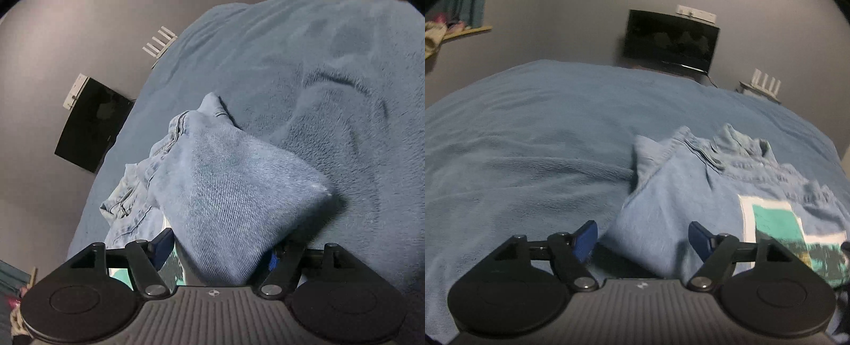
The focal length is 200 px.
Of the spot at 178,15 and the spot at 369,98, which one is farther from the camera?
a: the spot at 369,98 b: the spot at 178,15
b
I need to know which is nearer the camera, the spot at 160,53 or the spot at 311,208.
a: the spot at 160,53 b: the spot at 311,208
b
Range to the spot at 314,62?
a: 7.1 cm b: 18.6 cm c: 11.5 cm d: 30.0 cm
b
